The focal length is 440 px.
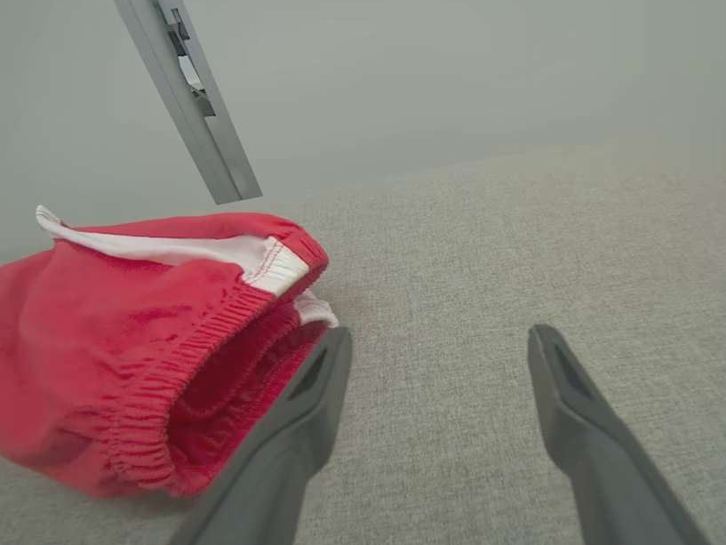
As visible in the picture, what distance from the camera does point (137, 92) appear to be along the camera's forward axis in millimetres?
643

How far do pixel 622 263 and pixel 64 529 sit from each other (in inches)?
10.55

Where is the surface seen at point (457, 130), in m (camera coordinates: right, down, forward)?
(0.137, -0.208, 0.641)

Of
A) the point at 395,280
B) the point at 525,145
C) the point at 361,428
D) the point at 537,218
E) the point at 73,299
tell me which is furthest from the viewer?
the point at 525,145

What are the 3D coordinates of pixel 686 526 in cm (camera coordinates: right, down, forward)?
(4.3, 3.5, 5.0)

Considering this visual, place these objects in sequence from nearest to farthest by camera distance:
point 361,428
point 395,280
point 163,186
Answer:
point 361,428
point 395,280
point 163,186

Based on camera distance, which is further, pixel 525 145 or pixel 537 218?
pixel 525 145

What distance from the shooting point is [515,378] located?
17.0 cm

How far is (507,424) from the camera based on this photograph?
154 mm

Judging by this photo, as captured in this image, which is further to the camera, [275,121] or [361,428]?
[275,121]

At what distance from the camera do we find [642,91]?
0.58 m

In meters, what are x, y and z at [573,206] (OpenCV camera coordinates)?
(0.138, -0.044, 0.274)

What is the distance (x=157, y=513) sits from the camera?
16.1 centimetres

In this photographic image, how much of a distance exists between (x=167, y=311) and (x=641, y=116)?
68.4 cm

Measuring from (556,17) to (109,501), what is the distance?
655 millimetres

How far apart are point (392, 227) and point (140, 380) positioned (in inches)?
7.43

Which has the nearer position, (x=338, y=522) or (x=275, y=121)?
(x=338, y=522)

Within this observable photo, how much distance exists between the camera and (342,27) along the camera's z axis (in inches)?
22.99

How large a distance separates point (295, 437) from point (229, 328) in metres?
0.09

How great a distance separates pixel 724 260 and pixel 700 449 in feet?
0.40

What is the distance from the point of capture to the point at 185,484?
0.465 ft

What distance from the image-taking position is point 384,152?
26.41 inches

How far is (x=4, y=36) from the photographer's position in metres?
0.61
